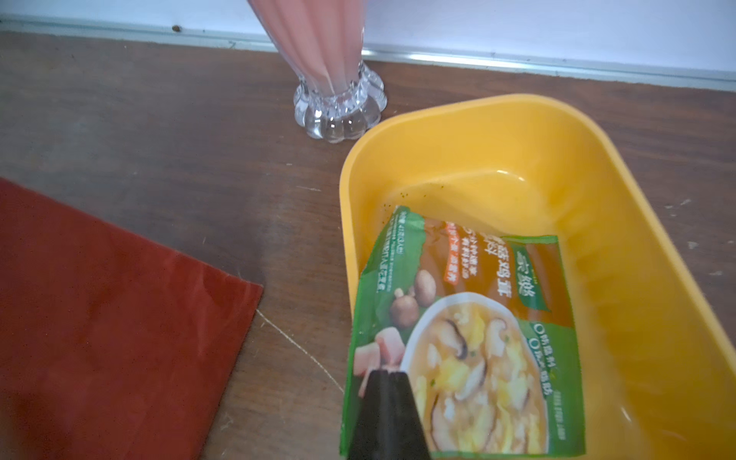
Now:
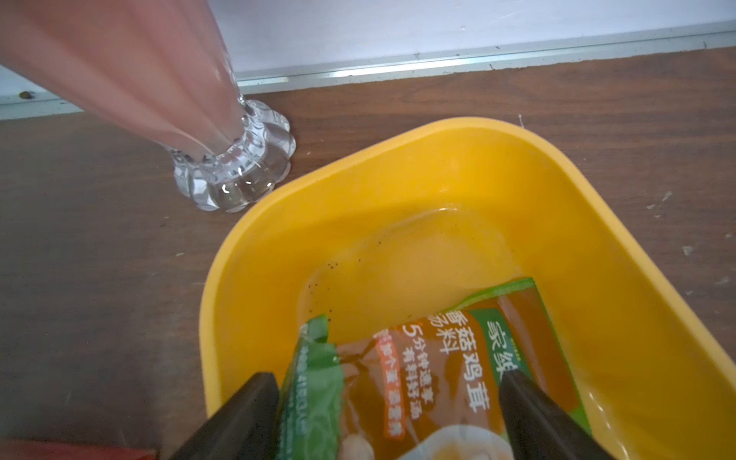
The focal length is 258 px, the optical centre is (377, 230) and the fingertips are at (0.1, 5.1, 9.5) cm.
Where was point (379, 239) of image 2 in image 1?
[444, 183]
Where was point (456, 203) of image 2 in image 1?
[511, 167]
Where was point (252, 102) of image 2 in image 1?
[363, 63]
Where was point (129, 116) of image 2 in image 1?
[302, 50]
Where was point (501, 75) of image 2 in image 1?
[564, 81]
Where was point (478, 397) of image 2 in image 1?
[504, 288]
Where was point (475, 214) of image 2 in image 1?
[523, 180]
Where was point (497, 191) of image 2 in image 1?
[546, 163]
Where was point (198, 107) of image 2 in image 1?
[342, 54]
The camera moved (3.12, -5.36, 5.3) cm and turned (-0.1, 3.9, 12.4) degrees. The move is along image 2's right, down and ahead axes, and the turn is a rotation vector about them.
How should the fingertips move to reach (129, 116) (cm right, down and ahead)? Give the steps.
In image 1: (302, 50)
Lens distortion: small
Corrected for the turn = (302, 50) rotated by (0.1, -3.9, -12.4) degrees = (244, 67)
Shift in x = 244 - 129 = 115 px
Pixels from centre = 244 - 377 = -133 px
Depth = (focal length × move right - pixels from centre × move ahead) / shift = (258 × 3.12 - (-133) × 5.3) / 115 = (804.96 - (-704.9)) / 115 = 1509.86 / 115 = 13.1 cm
Right of the camera ≈ -12.7 cm
Down from the camera ≈ -5.5 cm
From the fingertips = (right, down, depth) - fingertips = (-12.7, -5.5, 13.1) - (0.1, 5.1, 9.5) = (-12.8, -10.6, 3.6) cm
Between the fingers? no
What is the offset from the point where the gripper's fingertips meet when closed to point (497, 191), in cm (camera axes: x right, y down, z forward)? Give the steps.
In image 1: (546, 163)
Lens distortion: small
Corrected for the turn = (546, 163) rotated by (0.1, -3.9, -12.4) degrees = (505, 134)
Shift in y = 134 - 191 = -57 px
Pixels from centre = 134 - 230 = -96 px
Depth = (focal length × move down - pixels from centre × move ahead) / shift = (258 × (-5.36) - (-96) × 5.3) / (-57) = (-1382.88 - (-508.8)) / (-57) = -874.08 / (-57) = 15.3 cm
Right of the camera = (x - centre x) × depth / focal length = (497 - 377) × 15.3 / 258 = 7.1 cm
Down from the camera = (y - centre y) × depth / focal length = (191 - 230) × 15.3 / 258 = -2.3 cm
From the fingertips = (right, down, depth) - fingertips = (7.1, -2.3, 15.3) - (0.1, 5.1, 9.5) = (7.0, -7.4, 5.8) cm
Between the fingers? no
